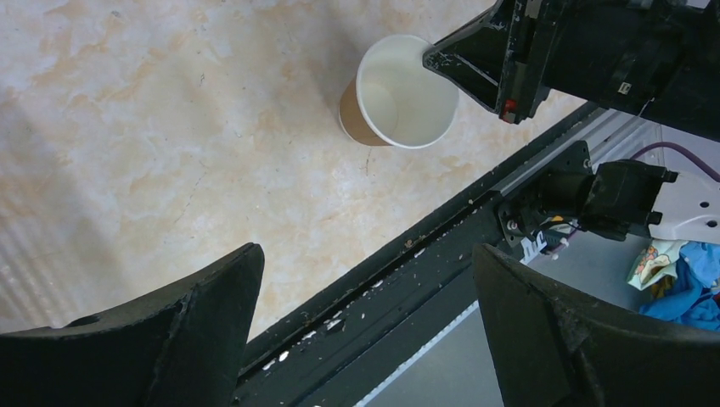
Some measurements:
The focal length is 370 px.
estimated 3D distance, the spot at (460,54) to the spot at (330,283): 0.254m
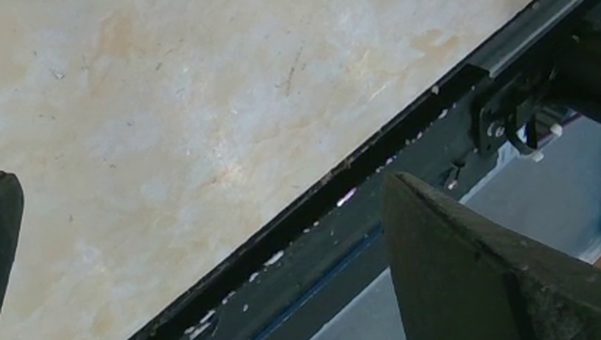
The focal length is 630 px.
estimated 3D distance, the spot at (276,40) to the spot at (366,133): 0.125m
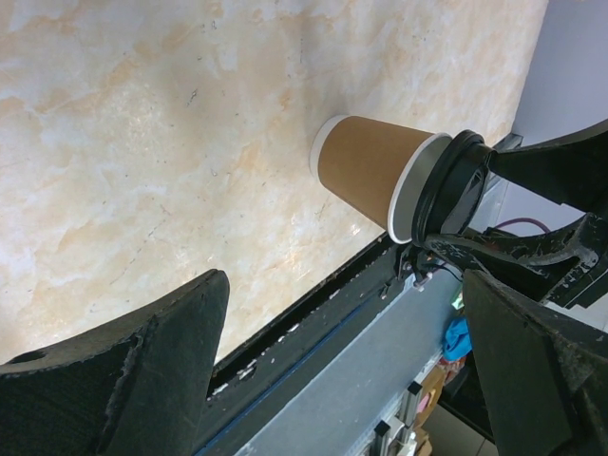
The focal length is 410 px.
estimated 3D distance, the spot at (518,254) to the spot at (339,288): 0.286m
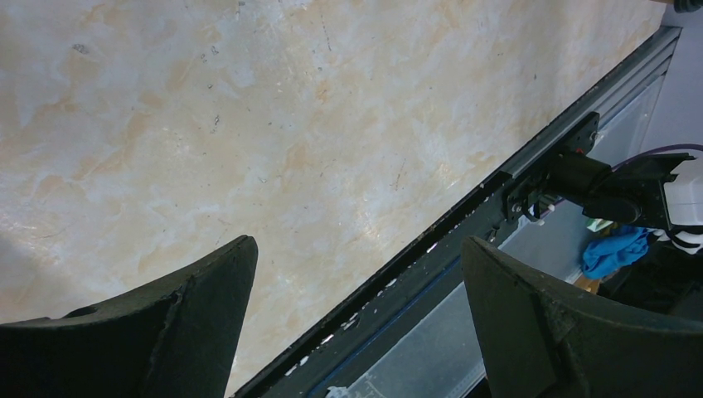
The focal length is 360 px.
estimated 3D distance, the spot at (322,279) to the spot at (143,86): 0.218m
